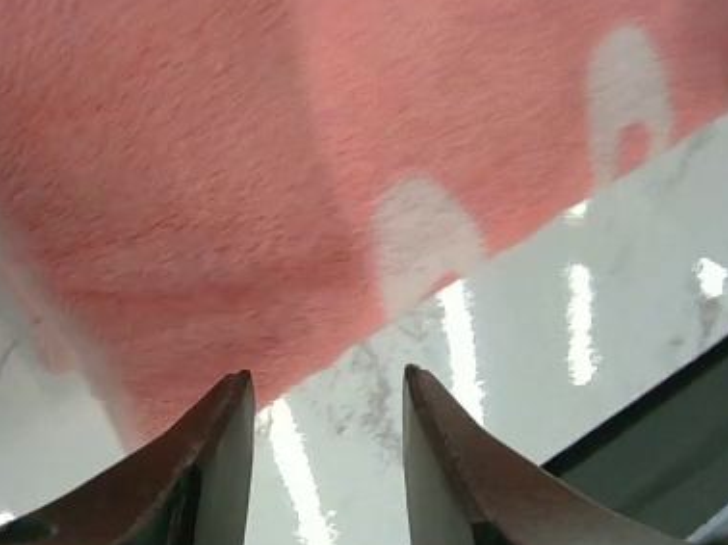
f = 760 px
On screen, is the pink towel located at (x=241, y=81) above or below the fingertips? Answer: above
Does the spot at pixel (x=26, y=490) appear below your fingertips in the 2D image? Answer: yes
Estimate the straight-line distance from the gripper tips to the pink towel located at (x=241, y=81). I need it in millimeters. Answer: 63 mm
